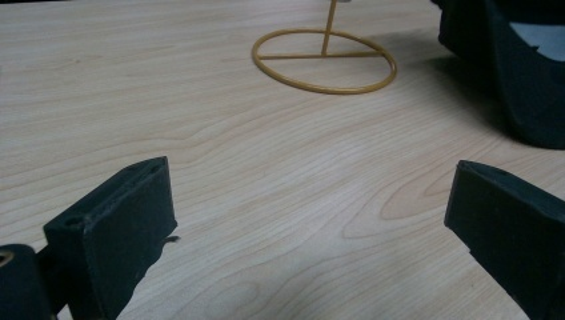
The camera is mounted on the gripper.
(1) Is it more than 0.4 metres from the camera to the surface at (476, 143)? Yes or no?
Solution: no
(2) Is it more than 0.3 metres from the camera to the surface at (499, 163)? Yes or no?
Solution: no
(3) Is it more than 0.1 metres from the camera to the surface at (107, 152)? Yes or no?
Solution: yes
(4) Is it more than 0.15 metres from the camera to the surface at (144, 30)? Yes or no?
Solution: yes
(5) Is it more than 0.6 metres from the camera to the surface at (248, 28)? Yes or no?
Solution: no
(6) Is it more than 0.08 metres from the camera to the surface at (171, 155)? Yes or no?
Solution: yes
